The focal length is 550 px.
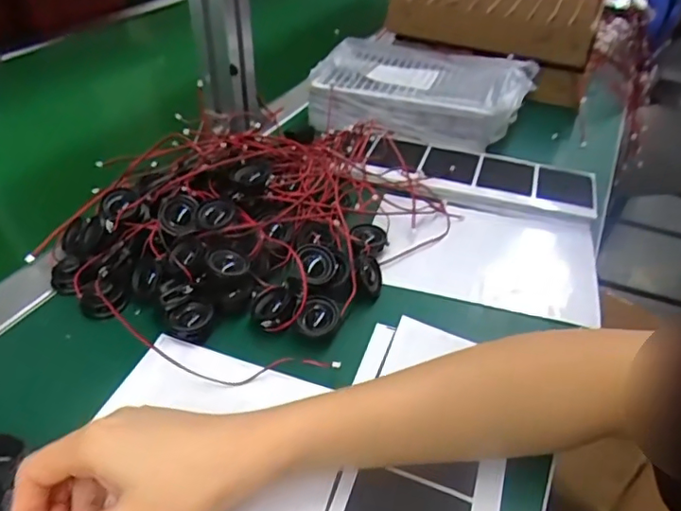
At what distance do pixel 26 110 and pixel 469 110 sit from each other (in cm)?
66.2

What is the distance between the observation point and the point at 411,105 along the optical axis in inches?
21.62

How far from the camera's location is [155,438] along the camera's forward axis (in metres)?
0.24

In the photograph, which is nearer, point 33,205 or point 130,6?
point 33,205

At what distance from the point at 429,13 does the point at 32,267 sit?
1.784ft

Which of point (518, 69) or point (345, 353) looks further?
point (518, 69)

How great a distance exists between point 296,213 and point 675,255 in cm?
143.1

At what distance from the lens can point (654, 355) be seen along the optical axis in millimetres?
292

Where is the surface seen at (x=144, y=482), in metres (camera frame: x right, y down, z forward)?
(-0.081, 0.094, 0.229)

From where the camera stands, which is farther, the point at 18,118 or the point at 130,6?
the point at 130,6

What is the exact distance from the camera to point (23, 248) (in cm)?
87.9

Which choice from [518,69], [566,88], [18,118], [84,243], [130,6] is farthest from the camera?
[130,6]

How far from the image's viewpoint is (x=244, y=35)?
0.54m

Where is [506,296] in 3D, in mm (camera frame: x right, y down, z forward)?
(161, 40, 539)

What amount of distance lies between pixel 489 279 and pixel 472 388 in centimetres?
27.3

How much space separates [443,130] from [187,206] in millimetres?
272

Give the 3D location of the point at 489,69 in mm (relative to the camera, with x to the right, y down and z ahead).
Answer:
(151, -189, 563)

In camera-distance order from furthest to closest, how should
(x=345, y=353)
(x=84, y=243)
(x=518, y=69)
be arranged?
1. (x=518, y=69)
2. (x=84, y=243)
3. (x=345, y=353)

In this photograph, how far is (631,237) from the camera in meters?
1.47

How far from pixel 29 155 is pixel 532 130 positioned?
710 millimetres

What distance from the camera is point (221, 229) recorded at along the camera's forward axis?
1.271 ft

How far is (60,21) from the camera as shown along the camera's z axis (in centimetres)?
87.7

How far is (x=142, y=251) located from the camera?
0.41 metres
